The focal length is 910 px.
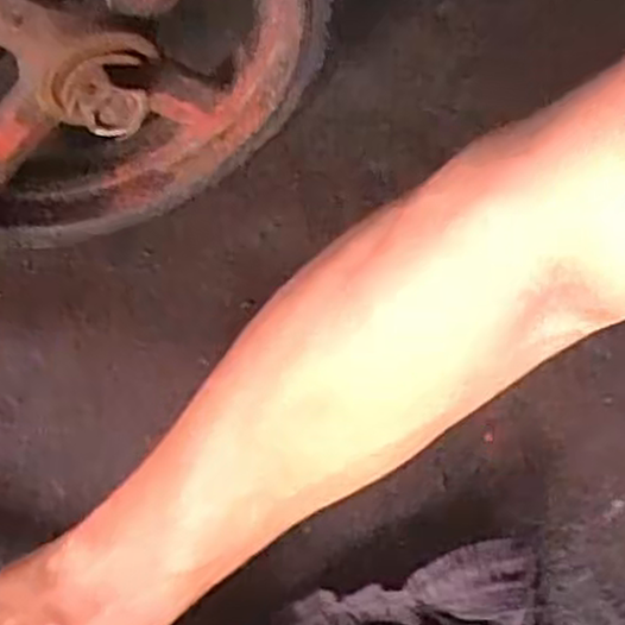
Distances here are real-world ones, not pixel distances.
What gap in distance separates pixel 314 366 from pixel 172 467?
82 millimetres

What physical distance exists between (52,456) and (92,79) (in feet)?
0.810

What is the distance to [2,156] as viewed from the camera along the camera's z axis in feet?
1.773

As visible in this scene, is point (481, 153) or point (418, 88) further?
point (418, 88)

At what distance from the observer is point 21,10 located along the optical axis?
1.496ft

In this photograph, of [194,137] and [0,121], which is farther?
[194,137]

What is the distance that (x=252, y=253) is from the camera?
631mm

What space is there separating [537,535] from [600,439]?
6.7cm

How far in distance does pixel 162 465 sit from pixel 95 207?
0.958 ft

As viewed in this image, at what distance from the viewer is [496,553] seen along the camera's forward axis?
1.568ft

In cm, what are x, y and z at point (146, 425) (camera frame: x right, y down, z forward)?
(-10.6, 7.2, 60.9)

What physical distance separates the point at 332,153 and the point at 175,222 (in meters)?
0.117

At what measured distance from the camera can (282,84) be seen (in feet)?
1.891

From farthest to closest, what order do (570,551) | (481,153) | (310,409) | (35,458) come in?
(35,458) > (570,551) > (310,409) > (481,153)

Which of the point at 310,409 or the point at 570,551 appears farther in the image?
the point at 570,551

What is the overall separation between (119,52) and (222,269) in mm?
181

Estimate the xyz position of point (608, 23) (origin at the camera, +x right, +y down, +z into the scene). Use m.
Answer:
(0.235, -0.230, 0.691)

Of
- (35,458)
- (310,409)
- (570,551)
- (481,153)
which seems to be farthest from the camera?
(35,458)

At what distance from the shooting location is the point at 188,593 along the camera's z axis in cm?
38.9

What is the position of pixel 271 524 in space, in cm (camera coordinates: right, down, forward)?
(-1.5, 8.1, 35.9)

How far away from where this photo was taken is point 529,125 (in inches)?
10.57

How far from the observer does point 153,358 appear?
61.8cm

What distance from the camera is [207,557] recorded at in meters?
0.371
